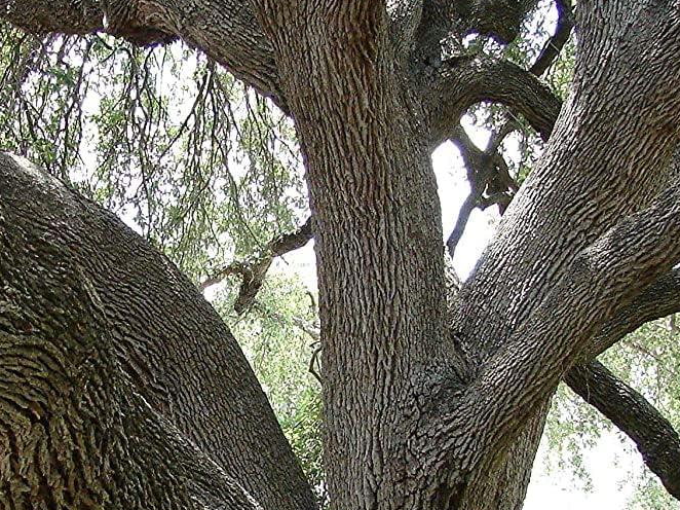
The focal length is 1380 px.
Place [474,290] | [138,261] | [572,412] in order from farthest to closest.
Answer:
1. [572,412]
2. [474,290]
3. [138,261]

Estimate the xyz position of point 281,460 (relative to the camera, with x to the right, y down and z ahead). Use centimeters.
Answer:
(-23, 83, 557)

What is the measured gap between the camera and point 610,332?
250 inches

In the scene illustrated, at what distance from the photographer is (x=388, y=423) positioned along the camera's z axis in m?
5.64

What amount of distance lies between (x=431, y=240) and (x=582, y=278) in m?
0.85

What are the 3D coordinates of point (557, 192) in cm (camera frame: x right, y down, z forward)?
(91, -26, 602)

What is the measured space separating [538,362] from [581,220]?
855 millimetres

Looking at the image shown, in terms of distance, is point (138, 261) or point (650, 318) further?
point (650, 318)

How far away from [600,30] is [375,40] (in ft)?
4.18

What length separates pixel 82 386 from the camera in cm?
336

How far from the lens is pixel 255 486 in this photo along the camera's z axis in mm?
5417

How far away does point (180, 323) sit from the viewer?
5.24 m

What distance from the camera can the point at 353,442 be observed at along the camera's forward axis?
5.72 m

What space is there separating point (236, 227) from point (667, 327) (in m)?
3.76

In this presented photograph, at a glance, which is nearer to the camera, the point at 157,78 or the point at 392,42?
the point at 392,42

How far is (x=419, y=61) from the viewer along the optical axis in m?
7.01

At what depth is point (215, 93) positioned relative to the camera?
29.8 feet

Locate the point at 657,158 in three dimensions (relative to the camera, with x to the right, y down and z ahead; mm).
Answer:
(1332, -396, 6050)

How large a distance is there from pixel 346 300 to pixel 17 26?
93.3 inches

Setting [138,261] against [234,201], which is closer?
[138,261]

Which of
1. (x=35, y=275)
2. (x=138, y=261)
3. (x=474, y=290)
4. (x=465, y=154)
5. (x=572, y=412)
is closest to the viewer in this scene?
(x=35, y=275)

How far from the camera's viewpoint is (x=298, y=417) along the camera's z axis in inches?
470

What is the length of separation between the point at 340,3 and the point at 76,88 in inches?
127
